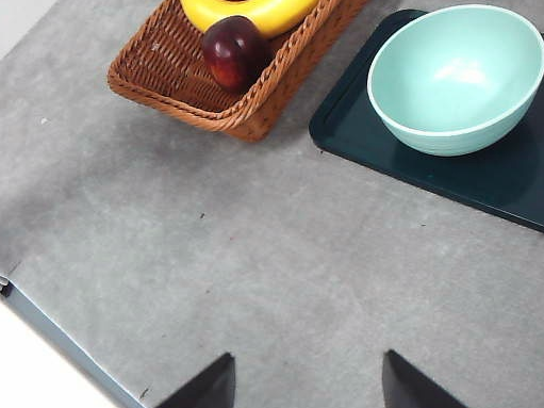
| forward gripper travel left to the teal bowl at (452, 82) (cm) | 31 |
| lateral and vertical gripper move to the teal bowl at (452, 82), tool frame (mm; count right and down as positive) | [119, -59] |
